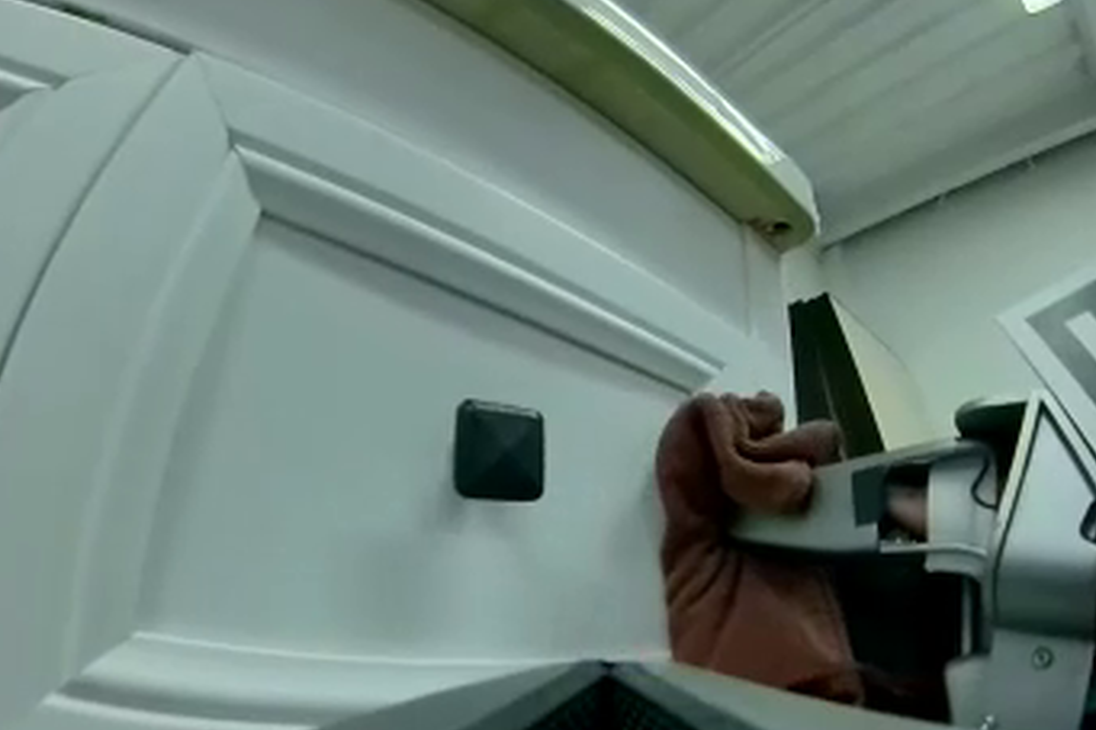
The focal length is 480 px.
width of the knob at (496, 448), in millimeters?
The width across the knob at (496, 448) works out to 29 mm.
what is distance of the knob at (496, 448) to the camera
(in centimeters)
The knob at (496, 448) has a depth from the camera of 14.8 cm.
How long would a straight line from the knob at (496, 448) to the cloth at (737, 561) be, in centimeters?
The direct distance between the knob at (496, 448) and the cloth at (737, 561) works out to 10.9 cm.
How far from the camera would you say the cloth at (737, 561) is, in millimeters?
From the viewpoint of this photo, the cloth at (737, 561) is 189 mm away.
